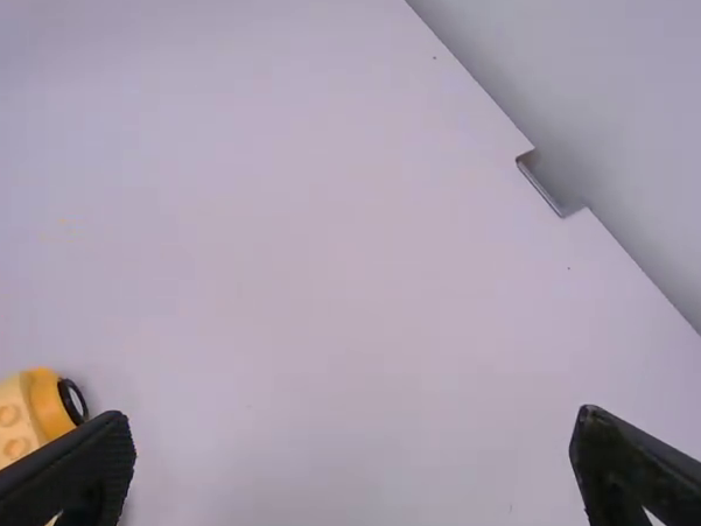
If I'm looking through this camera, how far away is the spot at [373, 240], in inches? 12.9 inches
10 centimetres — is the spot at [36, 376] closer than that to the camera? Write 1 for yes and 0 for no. 0
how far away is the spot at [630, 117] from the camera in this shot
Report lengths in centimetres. 34.4 centimetres
